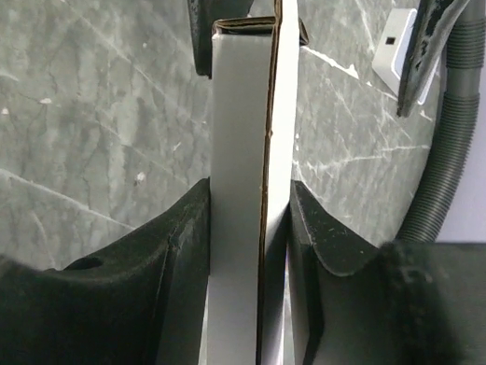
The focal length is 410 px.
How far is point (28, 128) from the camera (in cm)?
18.5
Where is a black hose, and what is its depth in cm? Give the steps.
Position in the image: (452, 136)
Edges: (440, 108), (477, 117)
Span in the image = √((477 − 440)² + (117 − 108)²) = 38 px
Real span ≈ 4.9 cm
Distance from the camera = focal length × real span / span in the image = 410 × 4.9 / 38 = 52.9 cm
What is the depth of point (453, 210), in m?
0.577
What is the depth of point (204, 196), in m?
0.124
